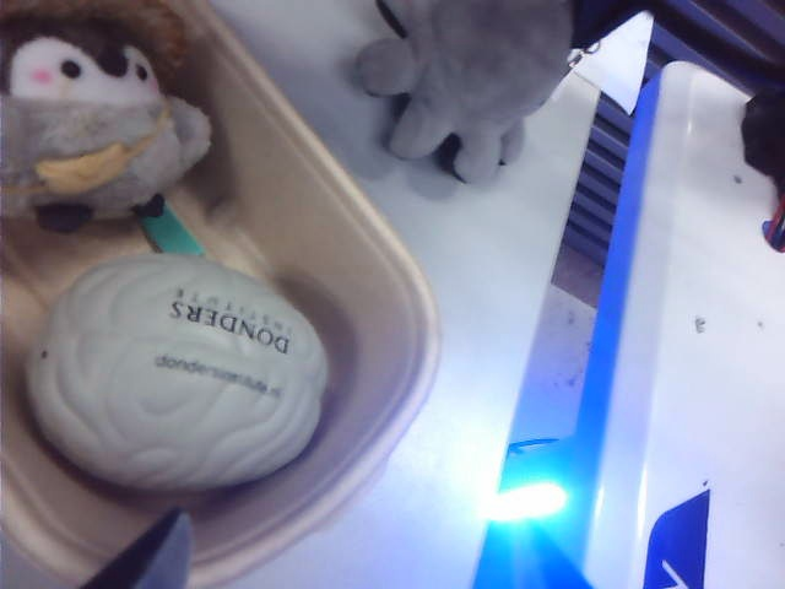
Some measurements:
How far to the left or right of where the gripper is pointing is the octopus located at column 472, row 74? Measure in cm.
Right 3.3 cm.
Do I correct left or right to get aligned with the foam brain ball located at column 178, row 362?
Left.
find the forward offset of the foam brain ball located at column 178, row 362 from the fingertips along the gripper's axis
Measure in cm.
3.9 cm.
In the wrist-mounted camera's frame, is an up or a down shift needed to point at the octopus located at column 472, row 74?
Up.
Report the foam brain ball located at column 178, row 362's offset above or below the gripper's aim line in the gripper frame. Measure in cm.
Up 0.4 cm.
